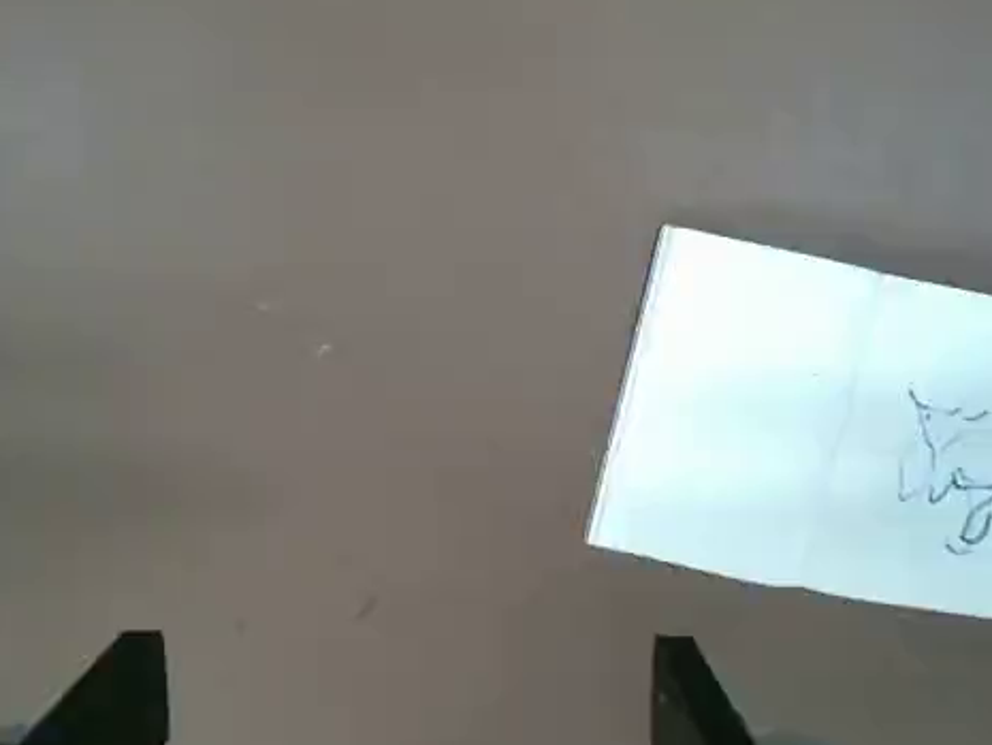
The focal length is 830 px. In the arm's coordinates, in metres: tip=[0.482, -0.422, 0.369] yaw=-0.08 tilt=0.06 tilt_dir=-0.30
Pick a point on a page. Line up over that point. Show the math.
Page: at (732, 413)
Going straight down, the gripper lands at: (421, 374)
Gap right in the picture ≈ 0.200 m
Gap up in the picture ≈ -0.026 m
Picture right, in the arm's axes = (cos(yaw), sin(yaw)) = (cos(-0.08), sin(-0.08)) = (0.997, -0.080)
Picture up, in the arm's axes = (-sin(yaw), cos(yaw)) = (0.080, 0.997)
Move = gap right × picture right + gap up × picture up = 0.200 × (0.997, -0.080) + (-0.026) × (0.080, 0.997) = (0.197, -0.042) m
New position = tip + move = (0.482, -0.422) + (0.197, -0.042) = (0.679, -0.464) m
Distance to move = √(0.197² + (-0.042)²) = 0.201 m
Lined up before moving (within 0.02 m)? 0.201 ≥ 0.02, so no
